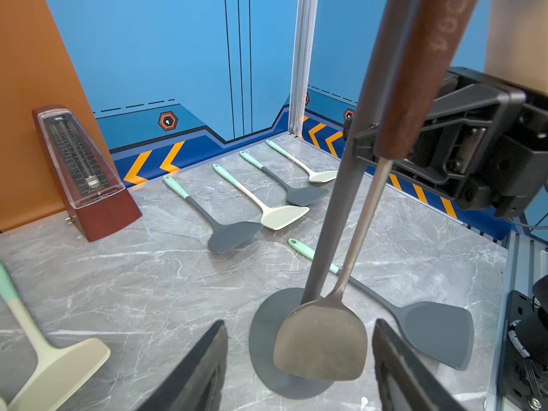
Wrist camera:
Q1. To center the gripper's aim on the spatula at pixel <67, 365>, which vertical direction in the camera picture?
A1. down

Q2. The wooden handle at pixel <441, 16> — how much sideways and how much up or down to line up? Round it.
A2. right by 5 centimetres, up by 11 centimetres

Q3. 24 centimetres forward along the gripper axis — would that still leave it short of the spatula at pixel <67, 365>?
A3. no

Q4. What's the along-axis gap between the gripper tips and the wooden handle? Round it.
A4. 3 centimetres

Q5. Estimate how far the spatula at pixel <67, 365> sits to the left or right of the gripper tips. Round it.
A5. left by 28 centimetres

